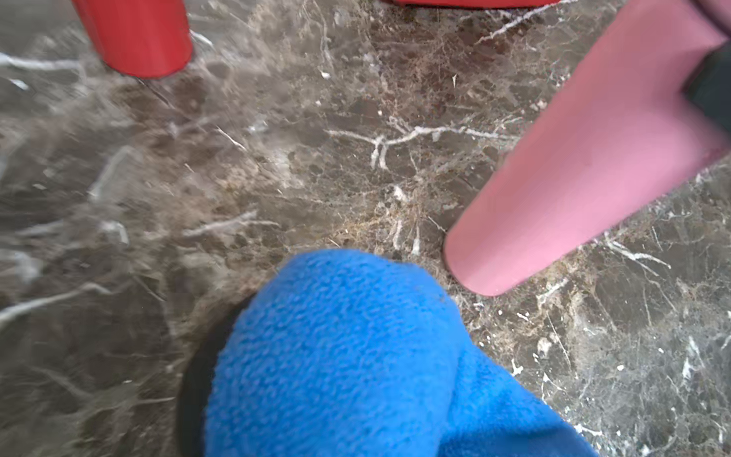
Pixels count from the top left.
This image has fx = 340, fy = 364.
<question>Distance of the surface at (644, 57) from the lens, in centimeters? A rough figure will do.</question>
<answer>11 cm</answer>
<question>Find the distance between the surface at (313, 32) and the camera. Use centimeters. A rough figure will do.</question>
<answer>33 cm</answer>
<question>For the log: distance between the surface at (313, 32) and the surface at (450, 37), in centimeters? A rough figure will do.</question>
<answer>15 cm</answer>
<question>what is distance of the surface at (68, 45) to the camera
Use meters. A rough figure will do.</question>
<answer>0.26 m</answer>
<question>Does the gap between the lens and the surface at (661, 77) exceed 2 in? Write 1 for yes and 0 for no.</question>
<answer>1</answer>
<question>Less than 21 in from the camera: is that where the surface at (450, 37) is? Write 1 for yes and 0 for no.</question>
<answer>1</answer>
